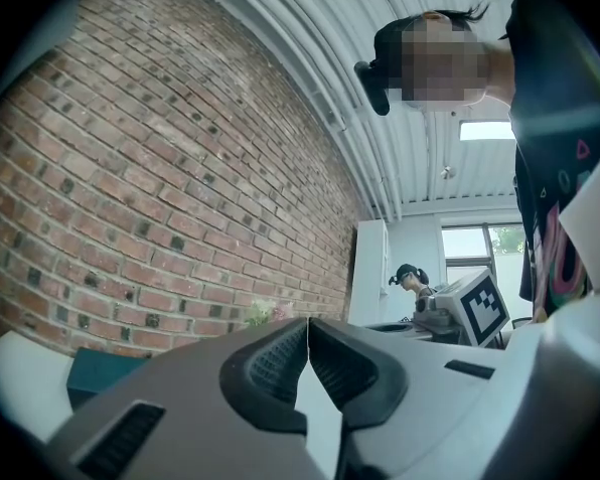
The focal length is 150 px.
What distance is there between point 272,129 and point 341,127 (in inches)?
36.08

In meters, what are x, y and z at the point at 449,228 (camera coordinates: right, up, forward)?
(2.759, 0.223, 2.116)

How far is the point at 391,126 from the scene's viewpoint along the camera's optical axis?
137.0 cm

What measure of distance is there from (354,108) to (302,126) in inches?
25.04

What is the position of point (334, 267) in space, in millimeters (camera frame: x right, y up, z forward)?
(287, -226, 1230)

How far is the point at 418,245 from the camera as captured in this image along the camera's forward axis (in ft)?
7.190

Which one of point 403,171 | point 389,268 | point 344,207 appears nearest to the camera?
point 344,207

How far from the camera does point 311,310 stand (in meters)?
0.936

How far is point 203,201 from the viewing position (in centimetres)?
47.2

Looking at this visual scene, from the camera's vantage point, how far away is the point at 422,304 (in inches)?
6.31

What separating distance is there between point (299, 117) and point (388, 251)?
1624mm

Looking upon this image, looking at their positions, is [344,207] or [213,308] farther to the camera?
[344,207]

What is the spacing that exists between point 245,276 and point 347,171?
1.627 metres

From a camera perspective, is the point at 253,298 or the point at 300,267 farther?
the point at 300,267

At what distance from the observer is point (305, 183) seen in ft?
3.139

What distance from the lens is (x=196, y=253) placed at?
1.467 feet

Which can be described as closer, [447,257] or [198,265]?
[198,265]

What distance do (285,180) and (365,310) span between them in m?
1.222

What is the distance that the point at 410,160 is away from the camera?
1697 mm

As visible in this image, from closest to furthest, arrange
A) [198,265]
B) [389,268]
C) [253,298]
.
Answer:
[198,265]
[253,298]
[389,268]

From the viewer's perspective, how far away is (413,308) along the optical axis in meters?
1.821

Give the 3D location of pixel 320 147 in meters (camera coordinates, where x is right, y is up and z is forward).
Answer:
(0.167, 0.782, 1.168)

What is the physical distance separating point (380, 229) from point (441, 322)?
1482 mm
